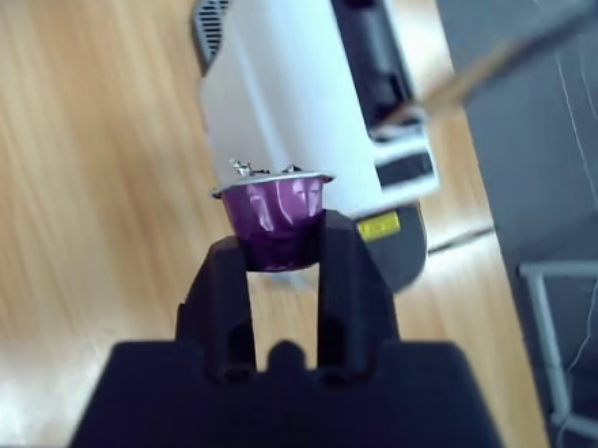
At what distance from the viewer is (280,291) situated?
465 mm

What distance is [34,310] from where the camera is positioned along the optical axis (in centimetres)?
34.7

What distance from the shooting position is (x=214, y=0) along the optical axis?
1.451ft

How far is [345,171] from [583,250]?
89.07 inches

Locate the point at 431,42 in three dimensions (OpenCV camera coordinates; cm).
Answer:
(19.8, -27.1, 63.0)

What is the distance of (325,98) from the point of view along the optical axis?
0.279 m

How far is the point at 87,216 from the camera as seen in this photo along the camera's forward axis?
378 millimetres

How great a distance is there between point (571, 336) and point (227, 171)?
2143 mm

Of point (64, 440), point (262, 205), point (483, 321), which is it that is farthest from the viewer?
point (483, 321)

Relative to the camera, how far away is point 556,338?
1.891m

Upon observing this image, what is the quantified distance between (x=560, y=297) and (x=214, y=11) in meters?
2.088

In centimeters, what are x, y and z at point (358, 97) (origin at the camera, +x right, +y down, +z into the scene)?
(3.9, -8.4, 27.5)

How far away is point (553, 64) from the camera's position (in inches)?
83.34

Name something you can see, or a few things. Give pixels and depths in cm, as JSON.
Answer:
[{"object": "purple capsule", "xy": [275, 216], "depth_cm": 11.3}, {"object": "white coffee machine", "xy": [313, 54], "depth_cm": 27.7}]

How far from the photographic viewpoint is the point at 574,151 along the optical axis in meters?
2.114

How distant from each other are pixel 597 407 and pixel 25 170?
2.578 meters

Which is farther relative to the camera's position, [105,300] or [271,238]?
[105,300]

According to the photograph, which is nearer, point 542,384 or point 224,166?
point 224,166
